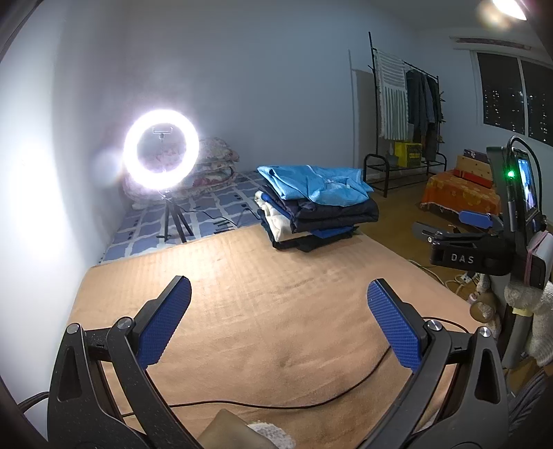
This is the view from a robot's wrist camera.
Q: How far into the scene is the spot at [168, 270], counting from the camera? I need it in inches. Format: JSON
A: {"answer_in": 22.9}
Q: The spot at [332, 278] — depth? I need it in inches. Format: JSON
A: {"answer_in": 20.5}
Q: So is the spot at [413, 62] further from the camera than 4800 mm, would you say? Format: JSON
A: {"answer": false}
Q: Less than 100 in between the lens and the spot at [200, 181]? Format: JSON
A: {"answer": true}
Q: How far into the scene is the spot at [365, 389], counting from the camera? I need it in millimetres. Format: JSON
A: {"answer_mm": 242}
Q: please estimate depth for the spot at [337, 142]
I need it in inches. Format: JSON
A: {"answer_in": 81.5}
